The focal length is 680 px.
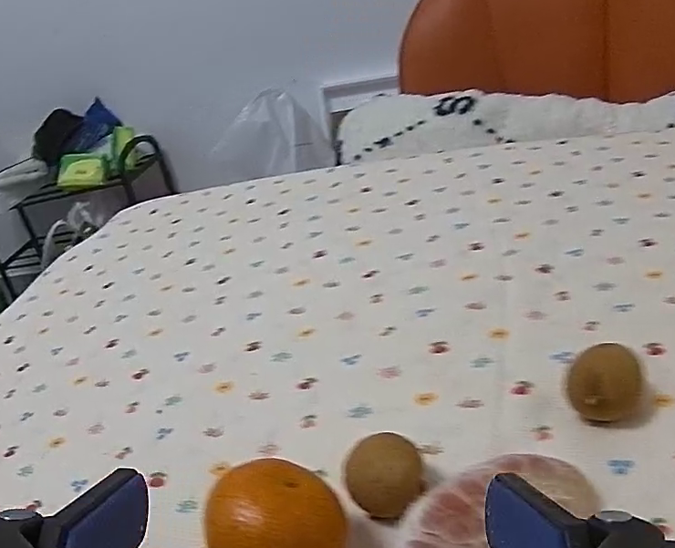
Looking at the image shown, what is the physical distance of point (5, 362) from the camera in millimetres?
365

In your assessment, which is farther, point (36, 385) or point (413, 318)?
point (36, 385)

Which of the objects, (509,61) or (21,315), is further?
(509,61)

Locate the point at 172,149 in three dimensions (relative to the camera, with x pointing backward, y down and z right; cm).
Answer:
(-192.4, -36.7, -47.5)

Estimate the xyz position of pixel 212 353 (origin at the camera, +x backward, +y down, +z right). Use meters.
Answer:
(-0.321, 0.038, -0.059)

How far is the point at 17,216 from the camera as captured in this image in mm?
1953

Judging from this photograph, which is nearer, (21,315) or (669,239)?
(669,239)

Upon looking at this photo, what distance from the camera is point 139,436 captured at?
27.5 centimetres

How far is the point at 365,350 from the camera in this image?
11.52 inches

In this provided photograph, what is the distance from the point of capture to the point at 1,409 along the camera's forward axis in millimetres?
321

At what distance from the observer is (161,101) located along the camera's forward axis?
73.10 inches

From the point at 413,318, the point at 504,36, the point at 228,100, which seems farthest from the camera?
the point at 228,100

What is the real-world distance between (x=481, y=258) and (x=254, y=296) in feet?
0.39

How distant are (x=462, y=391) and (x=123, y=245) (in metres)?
0.31

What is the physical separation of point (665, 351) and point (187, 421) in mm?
196

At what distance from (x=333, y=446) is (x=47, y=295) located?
0.28 meters

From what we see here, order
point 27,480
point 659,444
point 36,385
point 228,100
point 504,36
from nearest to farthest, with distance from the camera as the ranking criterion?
point 659,444 → point 27,480 → point 36,385 → point 504,36 → point 228,100

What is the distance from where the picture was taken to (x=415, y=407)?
252 millimetres

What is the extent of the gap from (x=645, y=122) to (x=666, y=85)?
3.69 inches

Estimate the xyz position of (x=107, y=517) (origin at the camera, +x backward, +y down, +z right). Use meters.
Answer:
(-0.111, 0.043, -0.041)

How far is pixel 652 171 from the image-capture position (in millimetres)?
382

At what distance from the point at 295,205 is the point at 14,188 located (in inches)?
66.28

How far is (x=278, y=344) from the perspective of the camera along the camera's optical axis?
314 mm
